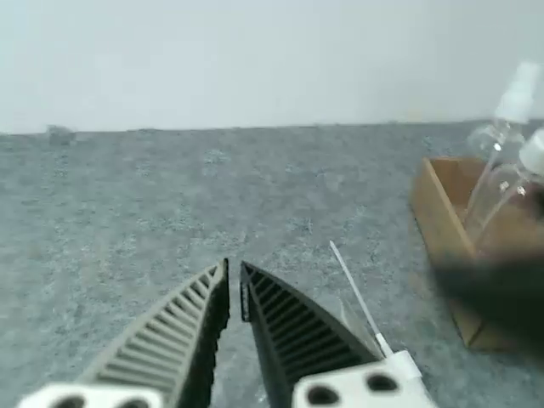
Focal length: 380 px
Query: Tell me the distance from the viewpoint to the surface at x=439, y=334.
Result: 343 mm.
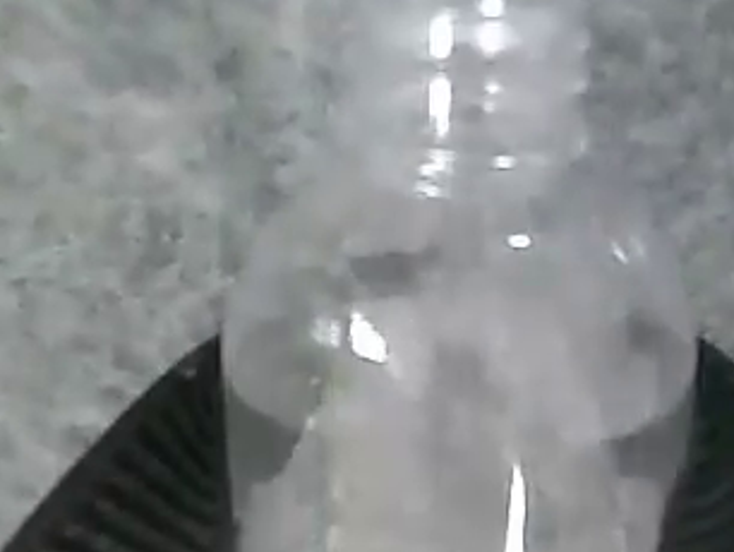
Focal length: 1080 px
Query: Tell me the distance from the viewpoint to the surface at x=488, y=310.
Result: 109 mm.
